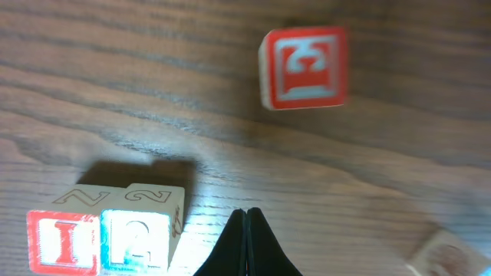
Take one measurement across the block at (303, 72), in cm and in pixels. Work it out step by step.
Physical size ≈ 3.0 cm
Edge pixels: (301, 27), (305, 107)
Apparent size = √((305 − 301)² + (107 − 27)²) = 80 px
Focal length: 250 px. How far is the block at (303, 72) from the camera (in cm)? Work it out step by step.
Distance from the camera = focal length × physical size / apparent size = 250 × 3.0 / 80 = 9.4 cm
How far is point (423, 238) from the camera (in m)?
0.142
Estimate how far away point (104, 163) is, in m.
0.131
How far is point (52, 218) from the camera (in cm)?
10.3
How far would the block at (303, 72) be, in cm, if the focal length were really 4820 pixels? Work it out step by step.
Distance from the camera = focal length × physical size / apparent size = 4820 × 3.0 / 80 = 180.8 cm
